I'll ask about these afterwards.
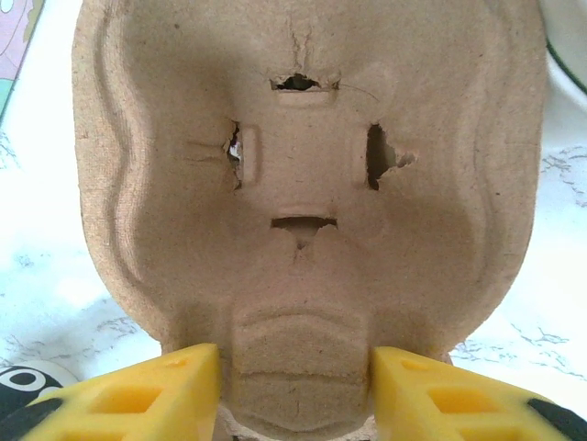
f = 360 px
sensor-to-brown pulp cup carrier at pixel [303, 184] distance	5 inches
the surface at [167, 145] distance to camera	4 inches
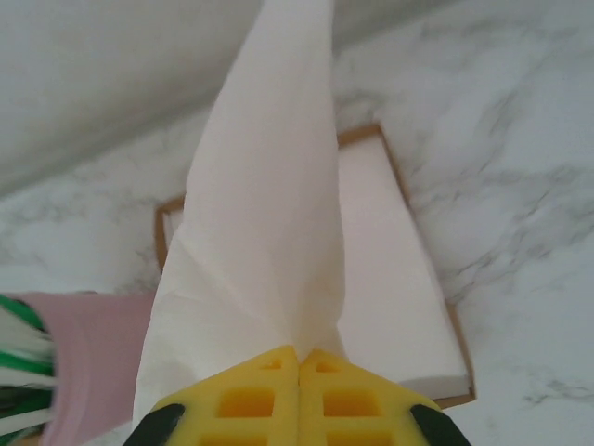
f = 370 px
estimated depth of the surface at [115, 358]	10 inches
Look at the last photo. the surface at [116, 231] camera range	16 inches
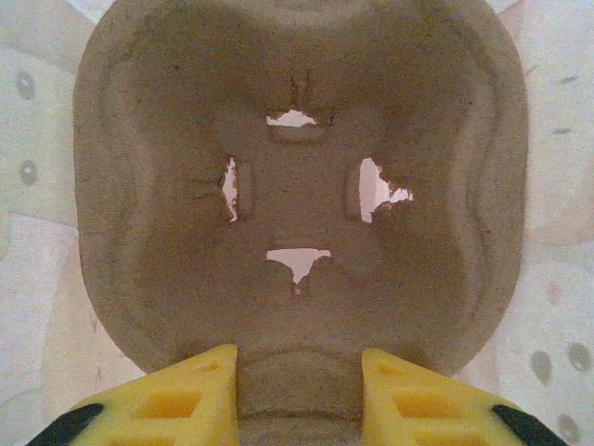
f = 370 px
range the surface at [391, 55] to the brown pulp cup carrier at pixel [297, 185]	2 inches
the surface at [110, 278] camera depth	3 inches
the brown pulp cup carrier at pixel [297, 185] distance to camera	5 inches
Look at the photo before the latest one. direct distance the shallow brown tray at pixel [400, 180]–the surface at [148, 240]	11 inches
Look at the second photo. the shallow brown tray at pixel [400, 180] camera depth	12 inches
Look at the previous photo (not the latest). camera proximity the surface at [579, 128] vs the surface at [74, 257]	the surface at [579, 128]
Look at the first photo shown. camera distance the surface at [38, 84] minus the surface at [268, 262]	3 inches
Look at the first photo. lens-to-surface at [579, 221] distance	7 inches
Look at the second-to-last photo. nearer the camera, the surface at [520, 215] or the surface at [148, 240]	the surface at [520, 215]
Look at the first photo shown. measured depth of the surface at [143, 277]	4 inches
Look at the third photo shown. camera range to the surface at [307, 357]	3 inches
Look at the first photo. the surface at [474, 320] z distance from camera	4 inches
